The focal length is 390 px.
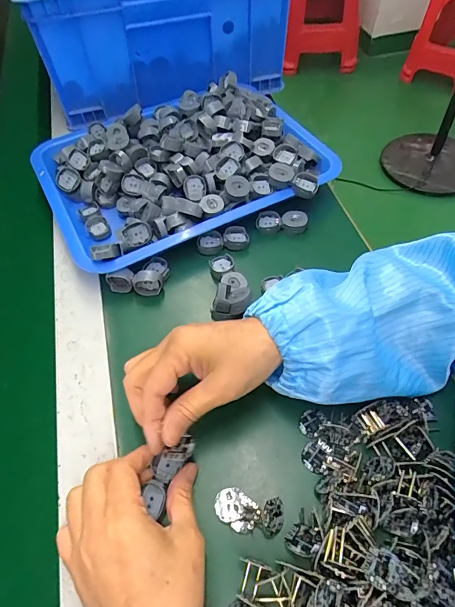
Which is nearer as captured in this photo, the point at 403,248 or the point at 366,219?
the point at 403,248

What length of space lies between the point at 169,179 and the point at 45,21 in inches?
9.67

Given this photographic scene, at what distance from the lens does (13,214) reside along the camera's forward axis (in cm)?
51.7

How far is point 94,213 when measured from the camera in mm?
467

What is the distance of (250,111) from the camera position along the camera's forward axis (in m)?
0.506

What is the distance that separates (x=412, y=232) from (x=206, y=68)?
139.2 centimetres

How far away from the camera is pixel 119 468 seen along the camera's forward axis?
10.82 inches

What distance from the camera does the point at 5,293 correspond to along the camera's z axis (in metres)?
0.448

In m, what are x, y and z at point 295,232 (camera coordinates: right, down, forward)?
(0.078, -0.082, 0.451)

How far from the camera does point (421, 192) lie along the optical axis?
1.521m

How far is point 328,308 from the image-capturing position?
279 millimetres

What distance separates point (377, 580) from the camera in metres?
0.247

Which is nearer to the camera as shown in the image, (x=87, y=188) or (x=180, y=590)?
(x=180, y=590)

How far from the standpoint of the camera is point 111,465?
282 millimetres

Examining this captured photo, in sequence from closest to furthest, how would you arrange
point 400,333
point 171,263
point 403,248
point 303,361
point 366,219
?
point 303,361
point 400,333
point 403,248
point 171,263
point 366,219

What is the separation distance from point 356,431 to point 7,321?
366 millimetres

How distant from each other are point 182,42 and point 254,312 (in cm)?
43.5

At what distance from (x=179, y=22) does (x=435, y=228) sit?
1488 millimetres

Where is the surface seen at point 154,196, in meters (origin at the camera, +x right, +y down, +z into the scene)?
(-0.086, -0.127, 0.466)

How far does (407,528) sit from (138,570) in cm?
18.4

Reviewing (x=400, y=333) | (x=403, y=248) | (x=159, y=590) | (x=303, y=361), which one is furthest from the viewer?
(x=403, y=248)

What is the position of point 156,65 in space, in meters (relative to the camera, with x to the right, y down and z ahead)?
(-0.101, -0.337, 0.557)

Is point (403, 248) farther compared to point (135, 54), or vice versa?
point (135, 54)
